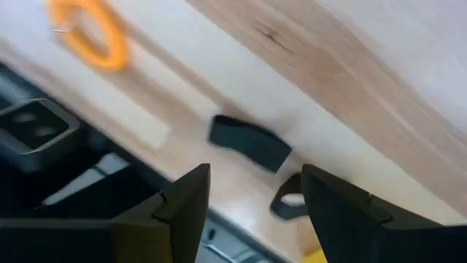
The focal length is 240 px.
<question>Compute the distance along the gripper's forward axis from the finger tips to the black binder clip at (249, 142). Round it. Don't use digits.</question>
<answer>five centimetres</answer>
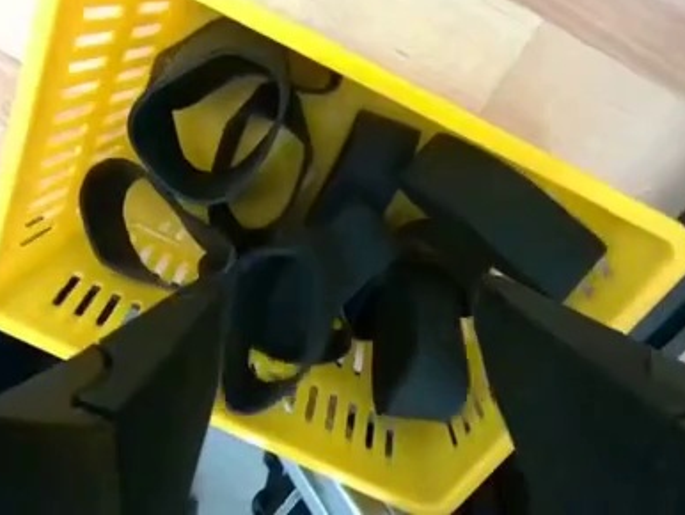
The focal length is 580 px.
<question>Compute the distance along the gripper's forward axis from the finger tips to the yellow bin at (84, 20). Round it. Don't use digits.</question>
<answer>four centimetres</answer>
